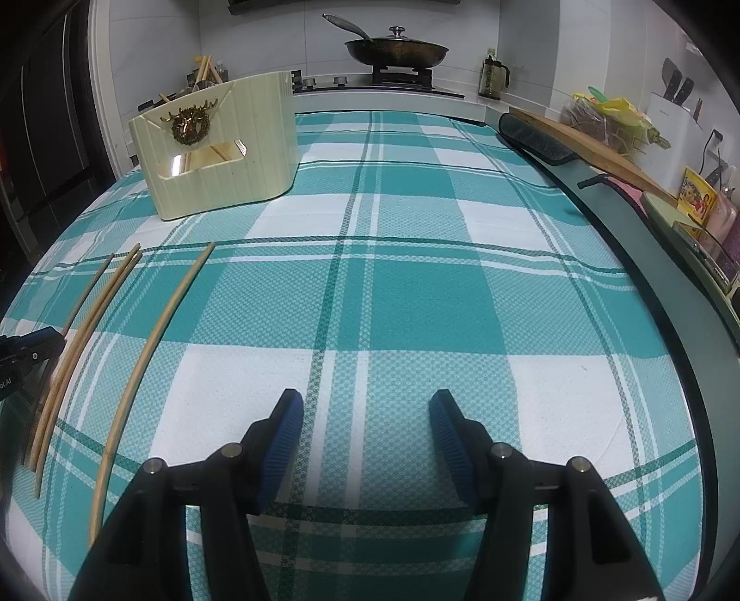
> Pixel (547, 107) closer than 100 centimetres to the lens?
yep
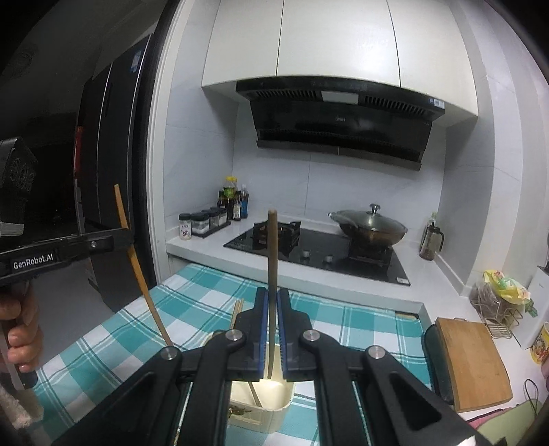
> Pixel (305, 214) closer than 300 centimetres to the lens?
yep
